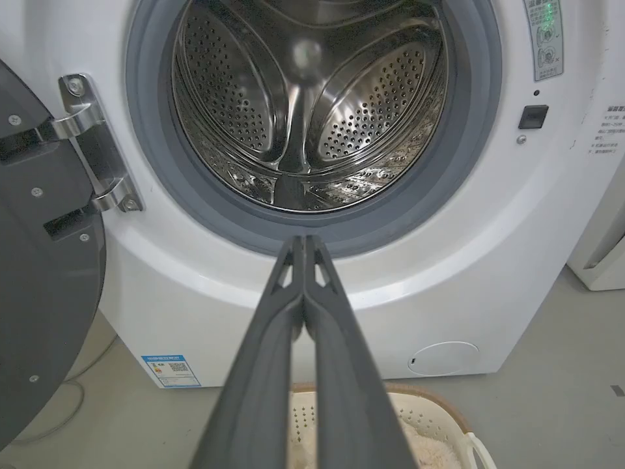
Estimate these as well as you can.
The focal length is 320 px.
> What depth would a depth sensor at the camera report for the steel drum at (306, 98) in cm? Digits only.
64.7
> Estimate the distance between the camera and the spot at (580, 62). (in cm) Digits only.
26.0
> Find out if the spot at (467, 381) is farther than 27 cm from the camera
Yep
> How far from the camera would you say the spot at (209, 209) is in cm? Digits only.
36.0
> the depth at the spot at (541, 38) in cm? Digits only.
25.5
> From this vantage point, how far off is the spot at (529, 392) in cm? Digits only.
57.0
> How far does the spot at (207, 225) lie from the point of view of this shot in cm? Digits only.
37.1
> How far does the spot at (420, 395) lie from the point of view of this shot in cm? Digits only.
43.3
